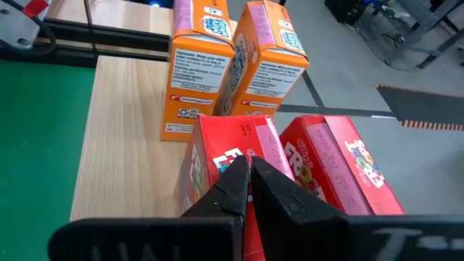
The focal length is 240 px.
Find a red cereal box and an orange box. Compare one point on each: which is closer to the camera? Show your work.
Red cereal box: at (336, 170), depth ≈ 11.6 cm
Orange box: at (201, 48), depth ≈ 15.3 cm
Comparison: 11.6 < 15.3
Closer: red cereal box
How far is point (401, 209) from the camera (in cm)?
10.7
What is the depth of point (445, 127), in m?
2.053
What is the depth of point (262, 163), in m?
0.095
